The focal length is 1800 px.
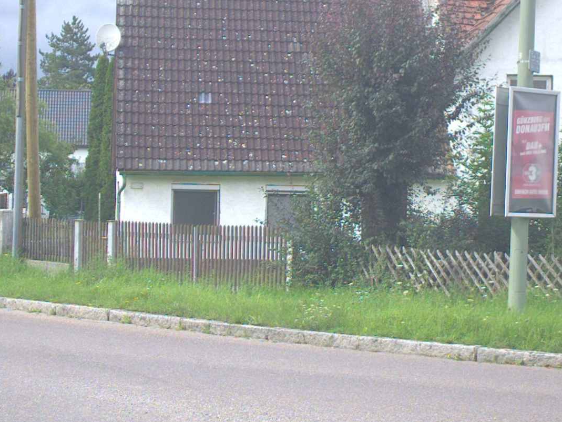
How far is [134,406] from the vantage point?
12211 millimetres

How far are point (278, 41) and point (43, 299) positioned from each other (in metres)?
21.6

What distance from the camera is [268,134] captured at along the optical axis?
39.8 meters

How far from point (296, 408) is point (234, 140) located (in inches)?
1089

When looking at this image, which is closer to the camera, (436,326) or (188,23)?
(436,326)

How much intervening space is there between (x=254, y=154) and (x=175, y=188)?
1866mm

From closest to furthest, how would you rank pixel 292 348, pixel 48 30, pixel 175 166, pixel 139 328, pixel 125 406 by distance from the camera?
pixel 125 406 → pixel 292 348 → pixel 139 328 → pixel 48 30 → pixel 175 166

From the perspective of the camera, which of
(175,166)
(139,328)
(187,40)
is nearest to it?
(139,328)

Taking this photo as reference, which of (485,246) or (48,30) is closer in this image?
(485,246)

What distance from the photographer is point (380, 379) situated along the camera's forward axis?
45.5 feet

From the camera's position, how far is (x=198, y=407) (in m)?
12.2

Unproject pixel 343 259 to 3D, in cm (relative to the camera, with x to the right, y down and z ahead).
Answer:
(91, 70, 2643)

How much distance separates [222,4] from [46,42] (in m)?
7.88

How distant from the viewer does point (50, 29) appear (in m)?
35.3

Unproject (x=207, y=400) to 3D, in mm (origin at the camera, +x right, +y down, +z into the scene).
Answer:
(-517, 1311, 12597)

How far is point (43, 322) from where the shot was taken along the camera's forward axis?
62.2 feet

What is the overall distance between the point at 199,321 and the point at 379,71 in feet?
25.1

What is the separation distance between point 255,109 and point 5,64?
31.3 metres

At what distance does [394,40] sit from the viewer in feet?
83.0

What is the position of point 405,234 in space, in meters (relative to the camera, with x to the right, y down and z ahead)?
(1.80, 0.33, 26.04)

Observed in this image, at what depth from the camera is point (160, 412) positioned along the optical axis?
11.8 m

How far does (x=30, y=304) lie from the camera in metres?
21.1

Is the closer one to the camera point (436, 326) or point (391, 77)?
point (436, 326)
